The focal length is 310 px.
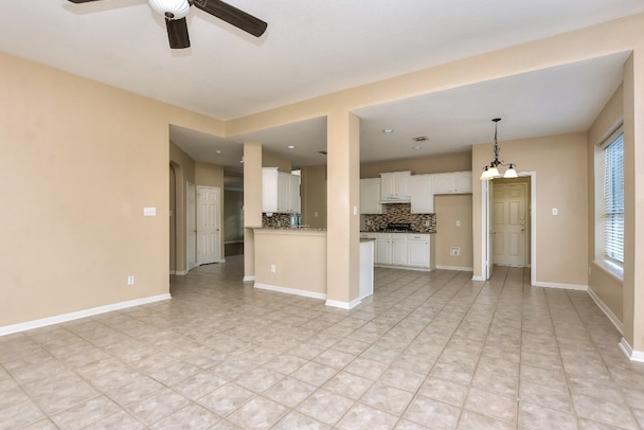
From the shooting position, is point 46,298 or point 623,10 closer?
point 623,10

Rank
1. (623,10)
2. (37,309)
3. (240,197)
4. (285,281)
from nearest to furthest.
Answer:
(623,10) < (37,309) < (285,281) < (240,197)

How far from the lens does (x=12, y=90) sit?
3.27m

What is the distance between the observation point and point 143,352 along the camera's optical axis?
276 cm

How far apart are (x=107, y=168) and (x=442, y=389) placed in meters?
4.42

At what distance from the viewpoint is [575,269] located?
500cm

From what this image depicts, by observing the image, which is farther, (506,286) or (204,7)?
(506,286)

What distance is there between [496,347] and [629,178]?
1873mm

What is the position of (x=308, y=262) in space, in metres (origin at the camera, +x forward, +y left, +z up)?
(4.70, 0.20, -0.72)

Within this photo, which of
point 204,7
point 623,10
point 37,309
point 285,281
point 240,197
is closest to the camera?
point 204,7

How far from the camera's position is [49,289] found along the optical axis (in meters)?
3.50

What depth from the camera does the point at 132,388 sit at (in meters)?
2.17

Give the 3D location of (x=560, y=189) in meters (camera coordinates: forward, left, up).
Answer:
(5.10, -4.04, 0.44)

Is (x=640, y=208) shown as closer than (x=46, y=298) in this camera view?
Yes

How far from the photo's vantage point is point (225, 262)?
329 inches

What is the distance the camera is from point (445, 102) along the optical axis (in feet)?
12.1

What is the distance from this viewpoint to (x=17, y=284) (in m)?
3.29

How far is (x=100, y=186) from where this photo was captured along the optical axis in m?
3.90

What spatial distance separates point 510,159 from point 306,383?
5332 millimetres

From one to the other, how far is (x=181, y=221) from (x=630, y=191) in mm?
7118

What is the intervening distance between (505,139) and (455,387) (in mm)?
4822

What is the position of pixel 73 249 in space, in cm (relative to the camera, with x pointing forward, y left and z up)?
(367, 293, -41)

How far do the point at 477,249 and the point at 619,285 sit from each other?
2539 mm
